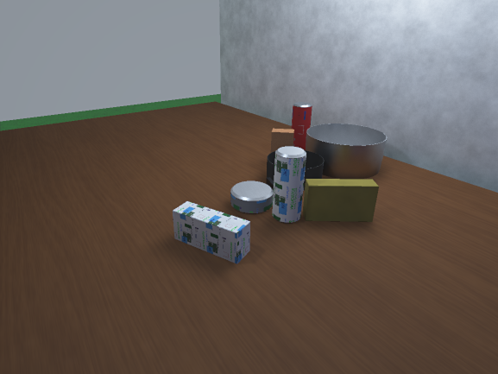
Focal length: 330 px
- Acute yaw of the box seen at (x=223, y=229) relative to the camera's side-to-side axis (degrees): 29 deg
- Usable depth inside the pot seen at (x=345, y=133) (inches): 3.1 inches
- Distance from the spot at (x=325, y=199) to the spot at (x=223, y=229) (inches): 8.4 inches
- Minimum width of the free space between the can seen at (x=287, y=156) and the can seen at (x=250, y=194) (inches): 0.4 inches
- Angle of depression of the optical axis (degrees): 26 deg
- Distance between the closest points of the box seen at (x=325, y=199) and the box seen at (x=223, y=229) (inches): 5.6 inches
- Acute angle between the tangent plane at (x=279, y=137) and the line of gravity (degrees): 0 deg
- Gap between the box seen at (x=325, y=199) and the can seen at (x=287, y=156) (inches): 0.3 inches
